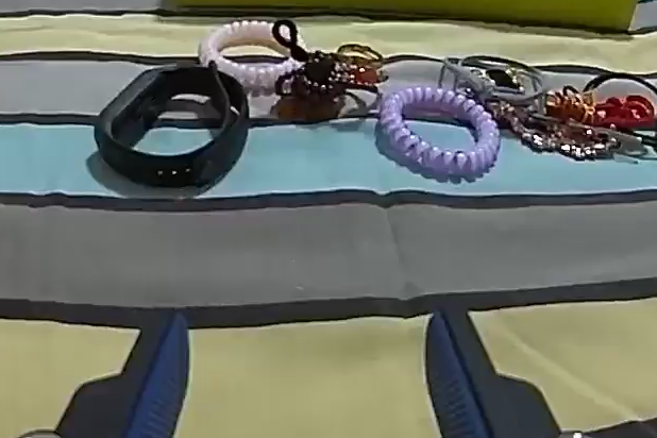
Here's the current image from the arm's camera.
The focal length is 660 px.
Suppose the image were accidentally flipped left-to-right. On which side of centre would the black wristband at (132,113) then be, right or left?
Right.
Would turning the camera right swing it toward or away from the black wristband?
Away from.
